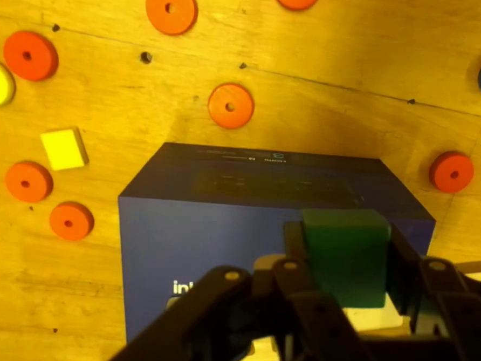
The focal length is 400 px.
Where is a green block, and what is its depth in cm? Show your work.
Position in the image: (346, 232)
Opposite edges: (346, 210), (346, 307)
Apparent span = 307 − 210 = 97 px
True span ≈ 3.8 cm
Depth = focal length × true span ÷ apparent span = 400 × 3.8 ÷ 97 = 15.7 cm
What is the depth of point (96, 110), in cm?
33.1
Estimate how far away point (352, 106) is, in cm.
33.3
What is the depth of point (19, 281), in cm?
39.7
